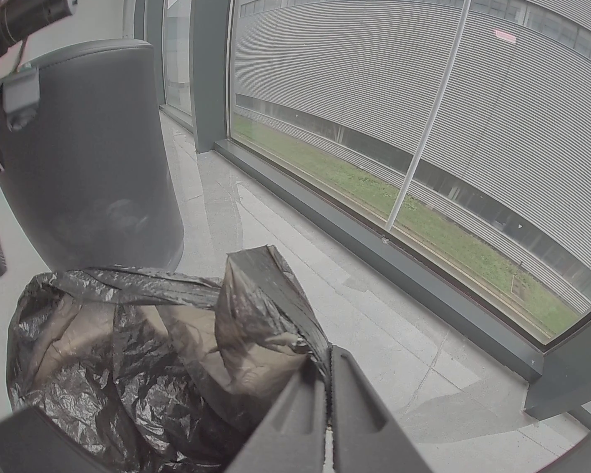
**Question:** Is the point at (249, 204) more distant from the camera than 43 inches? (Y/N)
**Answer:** N.

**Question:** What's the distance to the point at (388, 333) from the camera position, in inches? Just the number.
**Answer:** 15.0

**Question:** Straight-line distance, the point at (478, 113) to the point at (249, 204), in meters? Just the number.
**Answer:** 0.617

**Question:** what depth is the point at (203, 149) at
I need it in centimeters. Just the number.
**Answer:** 94.1

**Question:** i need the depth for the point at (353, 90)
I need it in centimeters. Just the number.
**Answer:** 43.1

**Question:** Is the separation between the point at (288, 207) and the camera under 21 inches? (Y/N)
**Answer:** N.

